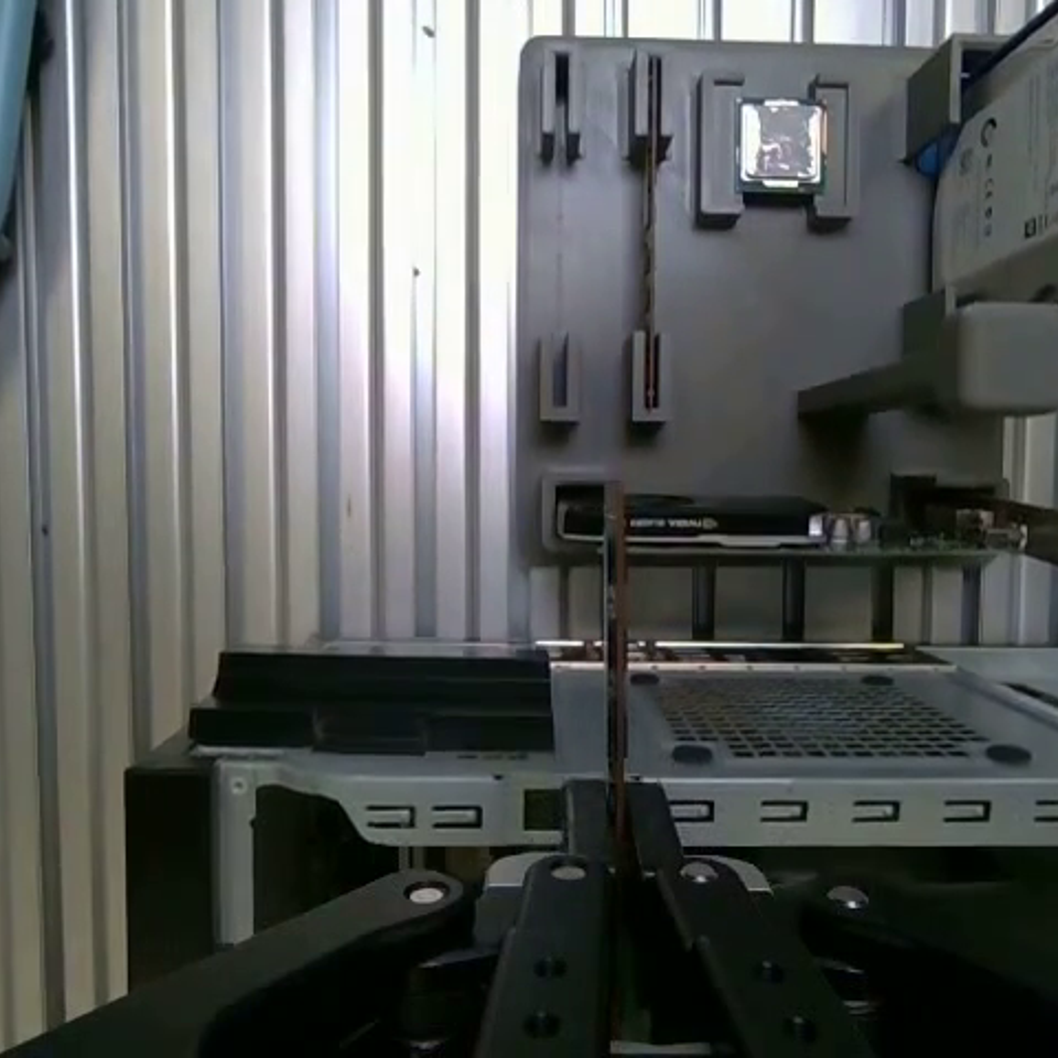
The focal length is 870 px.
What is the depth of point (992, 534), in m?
0.292
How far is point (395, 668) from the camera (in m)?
0.230
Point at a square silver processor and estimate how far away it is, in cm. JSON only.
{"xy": [779, 131], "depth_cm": 34.0}
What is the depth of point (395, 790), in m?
0.197
